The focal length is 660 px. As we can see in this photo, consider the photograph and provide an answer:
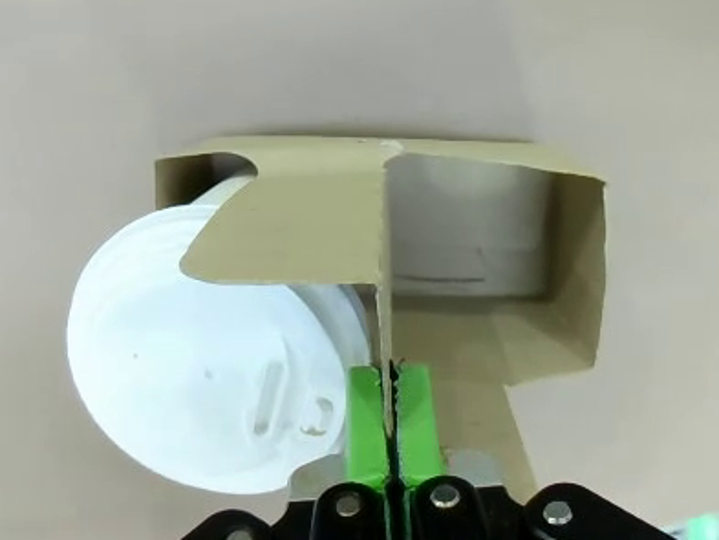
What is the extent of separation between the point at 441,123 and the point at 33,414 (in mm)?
315

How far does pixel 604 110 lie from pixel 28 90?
0.334 m

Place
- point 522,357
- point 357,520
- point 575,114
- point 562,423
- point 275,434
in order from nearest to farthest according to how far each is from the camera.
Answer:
point 357,520 → point 275,434 → point 522,357 → point 575,114 → point 562,423

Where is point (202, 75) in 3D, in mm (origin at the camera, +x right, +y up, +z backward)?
(-86, 106, -346)

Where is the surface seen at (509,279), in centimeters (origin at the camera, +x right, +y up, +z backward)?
(8.6, -0.6, -37.5)

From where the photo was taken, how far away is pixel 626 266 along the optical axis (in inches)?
14.90

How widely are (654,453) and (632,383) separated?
0.061m

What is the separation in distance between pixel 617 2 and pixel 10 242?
1.270 ft

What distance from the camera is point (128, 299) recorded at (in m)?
0.186

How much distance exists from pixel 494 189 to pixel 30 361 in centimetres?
30.4

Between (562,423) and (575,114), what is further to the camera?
(562,423)

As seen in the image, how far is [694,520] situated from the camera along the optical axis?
0.431 metres

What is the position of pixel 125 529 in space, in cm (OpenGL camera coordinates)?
(-16.2, -18.1, -41.8)

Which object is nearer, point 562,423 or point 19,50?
point 19,50

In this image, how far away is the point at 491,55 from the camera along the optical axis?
347mm

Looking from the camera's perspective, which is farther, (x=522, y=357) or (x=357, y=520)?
(x=522, y=357)

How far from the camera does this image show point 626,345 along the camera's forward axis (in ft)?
1.285

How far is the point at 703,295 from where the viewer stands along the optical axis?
0.385 m

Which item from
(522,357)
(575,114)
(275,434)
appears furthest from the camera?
(575,114)

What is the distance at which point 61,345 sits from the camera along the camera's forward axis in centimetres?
38.2

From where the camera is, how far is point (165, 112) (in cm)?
35.1

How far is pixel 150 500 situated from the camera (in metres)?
0.411

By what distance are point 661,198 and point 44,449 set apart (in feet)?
1.395
